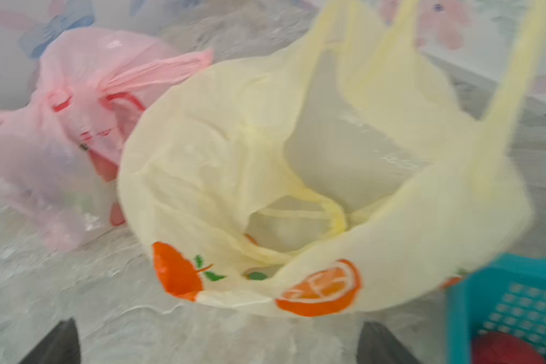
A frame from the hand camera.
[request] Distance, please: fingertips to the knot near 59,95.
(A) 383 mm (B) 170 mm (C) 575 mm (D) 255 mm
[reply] A
